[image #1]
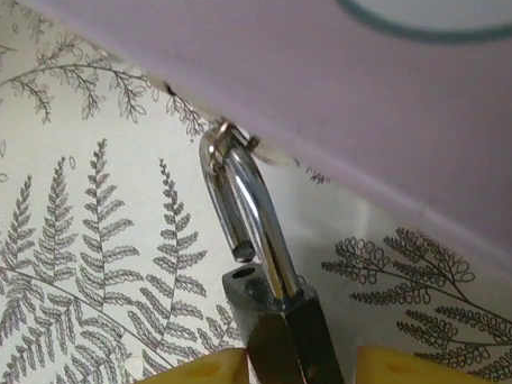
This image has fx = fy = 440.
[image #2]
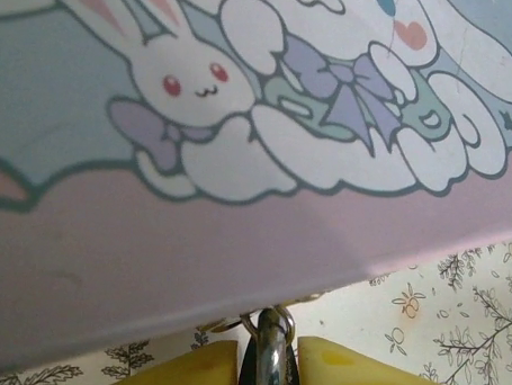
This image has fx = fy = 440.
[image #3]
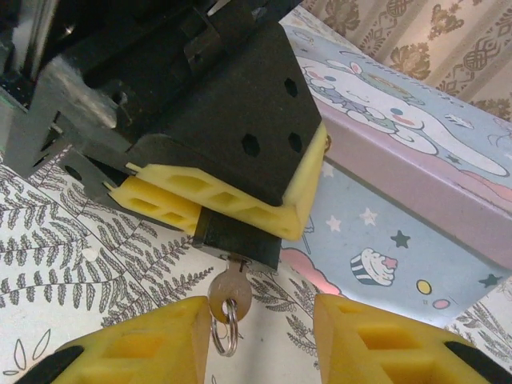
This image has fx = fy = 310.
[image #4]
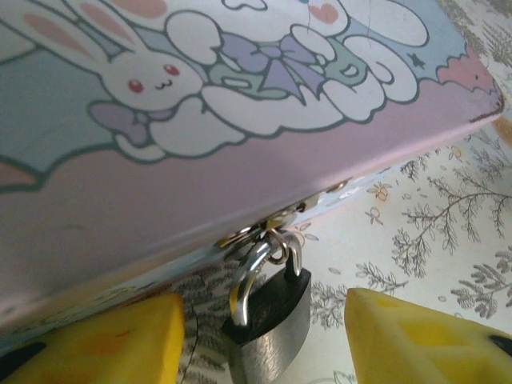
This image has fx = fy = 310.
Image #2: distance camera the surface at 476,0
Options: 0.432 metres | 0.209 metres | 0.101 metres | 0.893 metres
0.101 metres

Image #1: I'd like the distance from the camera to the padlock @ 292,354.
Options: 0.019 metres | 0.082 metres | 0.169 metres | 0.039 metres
0.082 metres

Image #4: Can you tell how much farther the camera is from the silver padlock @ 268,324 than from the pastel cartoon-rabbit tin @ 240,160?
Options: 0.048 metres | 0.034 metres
0.034 metres

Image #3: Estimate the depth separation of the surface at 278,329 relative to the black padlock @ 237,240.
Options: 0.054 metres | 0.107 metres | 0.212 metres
0.054 metres

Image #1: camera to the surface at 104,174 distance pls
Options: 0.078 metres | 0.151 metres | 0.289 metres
0.151 metres

